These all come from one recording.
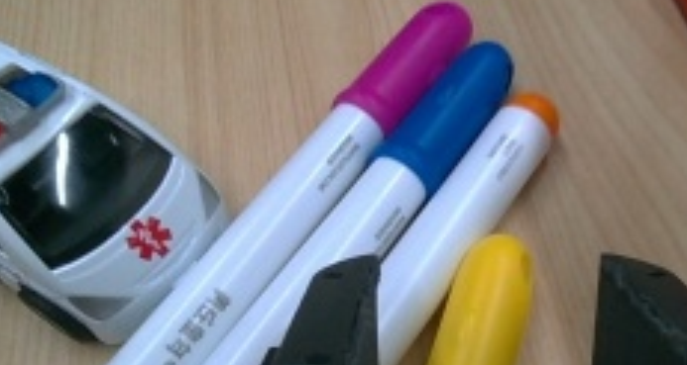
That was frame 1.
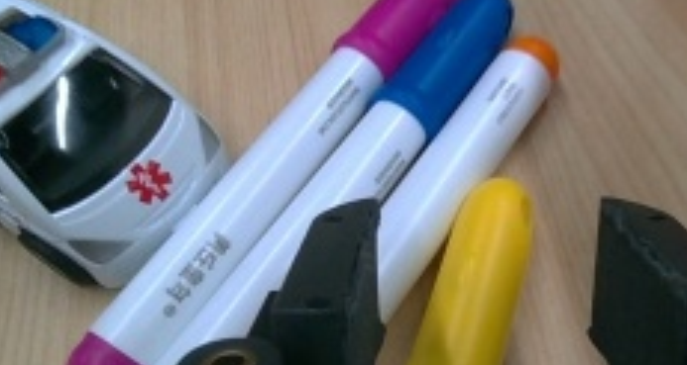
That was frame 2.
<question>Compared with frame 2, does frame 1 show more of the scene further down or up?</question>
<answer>Up</answer>
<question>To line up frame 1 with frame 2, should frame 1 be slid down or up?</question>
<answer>Up</answer>
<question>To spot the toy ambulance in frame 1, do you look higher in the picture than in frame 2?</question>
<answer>No</answer>
